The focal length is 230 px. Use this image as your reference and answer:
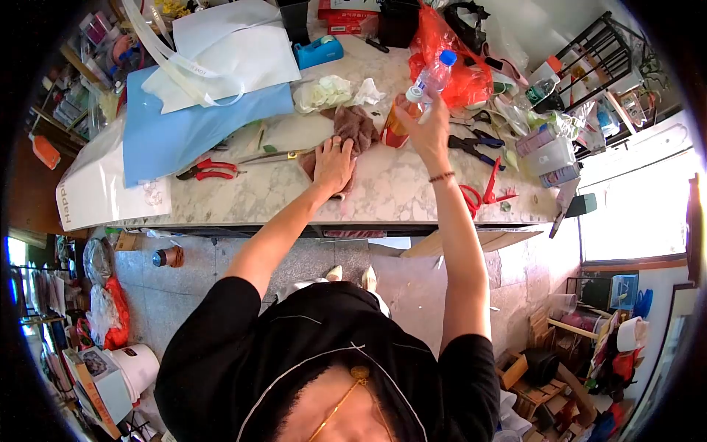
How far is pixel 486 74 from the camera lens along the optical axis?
20.06 inches

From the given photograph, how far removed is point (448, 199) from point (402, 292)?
45.05 inches

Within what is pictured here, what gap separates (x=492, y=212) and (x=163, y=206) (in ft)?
2.88

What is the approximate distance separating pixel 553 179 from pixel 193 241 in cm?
188.9

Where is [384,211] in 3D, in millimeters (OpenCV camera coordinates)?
(59, -41, 507)

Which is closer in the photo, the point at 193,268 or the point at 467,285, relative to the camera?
the point at 467,285

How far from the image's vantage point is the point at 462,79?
51.4cm

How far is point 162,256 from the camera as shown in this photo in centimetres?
105.6

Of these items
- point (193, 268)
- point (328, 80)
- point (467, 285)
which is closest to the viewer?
point (467, 285)

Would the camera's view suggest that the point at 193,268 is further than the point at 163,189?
Yes

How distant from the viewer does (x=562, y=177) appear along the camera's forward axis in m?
0.48

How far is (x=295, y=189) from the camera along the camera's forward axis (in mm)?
492

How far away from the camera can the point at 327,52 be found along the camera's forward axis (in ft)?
1.63

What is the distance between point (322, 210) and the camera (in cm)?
49.5

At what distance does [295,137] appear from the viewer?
0.50m

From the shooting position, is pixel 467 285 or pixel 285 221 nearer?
pixel 467 285

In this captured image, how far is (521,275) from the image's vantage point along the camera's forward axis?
148.7cm

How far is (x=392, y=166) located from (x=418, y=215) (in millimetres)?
131

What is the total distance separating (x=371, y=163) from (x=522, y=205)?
0.47 m

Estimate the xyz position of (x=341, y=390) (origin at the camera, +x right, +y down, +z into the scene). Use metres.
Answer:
(-0.015, 0.151, 0.174)

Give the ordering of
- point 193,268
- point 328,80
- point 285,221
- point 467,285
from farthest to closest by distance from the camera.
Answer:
point 193,268
point 328,80
point 285,221
point 467,285

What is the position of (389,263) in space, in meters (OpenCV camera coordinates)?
(0.198, 0.215, 1.417)

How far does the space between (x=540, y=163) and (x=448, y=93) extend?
34.6 cm
